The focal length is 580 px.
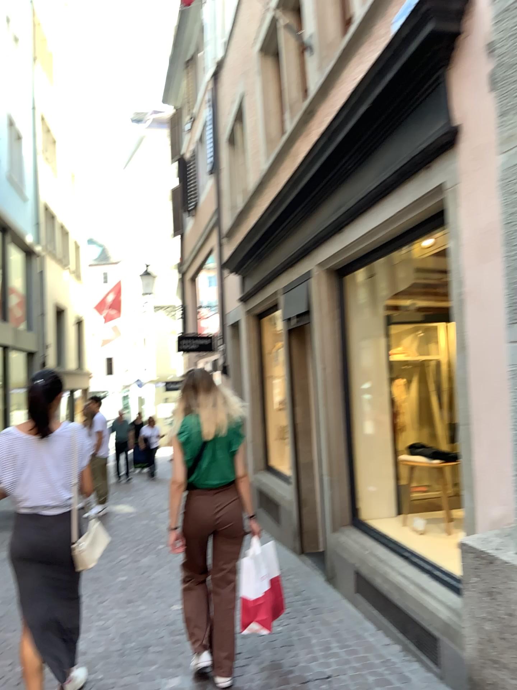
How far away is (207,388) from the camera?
3.17m

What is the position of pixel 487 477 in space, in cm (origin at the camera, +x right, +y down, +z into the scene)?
(94, 55, 238)

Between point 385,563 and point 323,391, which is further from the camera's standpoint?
point 323,391

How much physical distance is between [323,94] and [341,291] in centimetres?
150

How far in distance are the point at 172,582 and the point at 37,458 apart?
97.8 inches

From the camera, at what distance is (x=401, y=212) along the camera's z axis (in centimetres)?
319

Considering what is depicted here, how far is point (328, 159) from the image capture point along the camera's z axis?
4023 millimetres

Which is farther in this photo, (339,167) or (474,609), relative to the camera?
(339,167)

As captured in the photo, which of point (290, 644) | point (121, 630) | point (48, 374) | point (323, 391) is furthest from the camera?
point (323, 391)

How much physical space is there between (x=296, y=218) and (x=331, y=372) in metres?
1.34

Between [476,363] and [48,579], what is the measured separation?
7.43 ft

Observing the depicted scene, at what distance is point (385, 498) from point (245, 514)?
69.8 inches

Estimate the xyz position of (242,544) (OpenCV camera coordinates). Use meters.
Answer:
(-0.09, 1.09, 3.13)

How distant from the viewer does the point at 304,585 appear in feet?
14.5

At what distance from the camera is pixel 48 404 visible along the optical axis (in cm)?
274

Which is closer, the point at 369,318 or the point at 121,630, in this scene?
the point at 121,630

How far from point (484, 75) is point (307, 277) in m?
2.48

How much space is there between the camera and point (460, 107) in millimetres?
2555

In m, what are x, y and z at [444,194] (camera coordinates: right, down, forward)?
(0.89, -0.71, 2.77)

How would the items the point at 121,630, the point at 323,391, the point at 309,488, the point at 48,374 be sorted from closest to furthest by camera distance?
the point at 48,374 → the point at 121,630 → the point at 323,391 → the point at 309,488

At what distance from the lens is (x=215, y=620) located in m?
3.04

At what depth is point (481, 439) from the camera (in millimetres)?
2416

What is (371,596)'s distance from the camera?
3799mm
